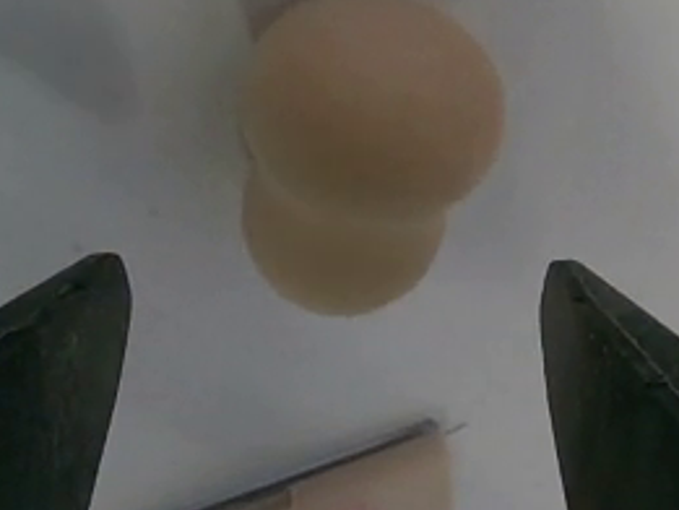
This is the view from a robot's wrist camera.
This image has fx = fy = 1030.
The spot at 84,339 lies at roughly 13.3 cm from the camera.
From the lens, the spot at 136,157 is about 17.0 cm away.
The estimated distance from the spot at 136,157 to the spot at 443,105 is 5.5 cm.
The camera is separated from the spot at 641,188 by 22.0 cm.
